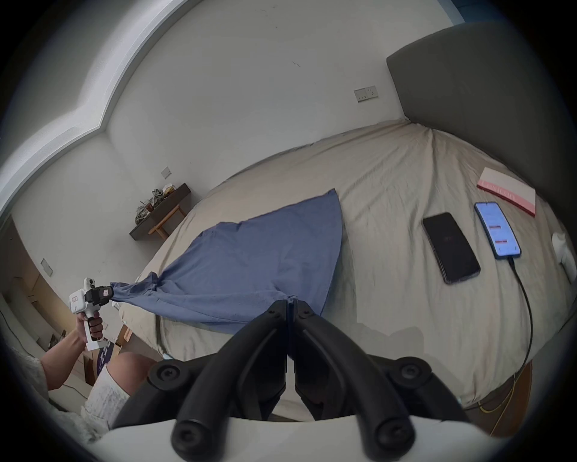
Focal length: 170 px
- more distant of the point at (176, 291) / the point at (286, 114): The point at (286, 114).
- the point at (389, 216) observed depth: 0.352 m.
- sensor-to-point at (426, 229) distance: 0.271 m.
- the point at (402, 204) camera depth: 0.355 m.
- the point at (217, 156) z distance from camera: 1.467 m.
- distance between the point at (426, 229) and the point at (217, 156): 1.694 m.
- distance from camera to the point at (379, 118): 1.004 m.
